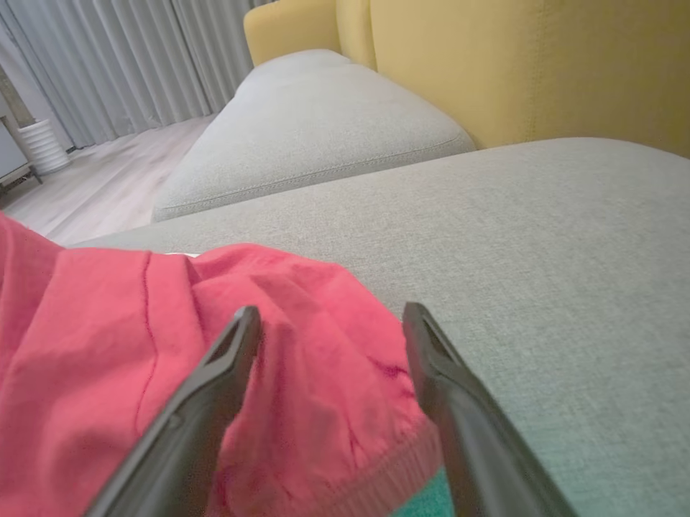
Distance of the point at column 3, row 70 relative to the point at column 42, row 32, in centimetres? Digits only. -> 62.5
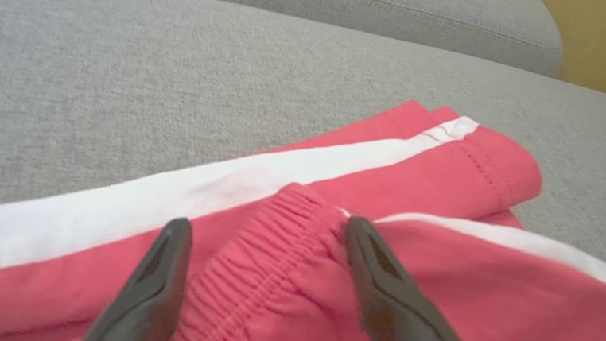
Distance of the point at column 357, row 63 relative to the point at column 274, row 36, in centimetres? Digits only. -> 5.7
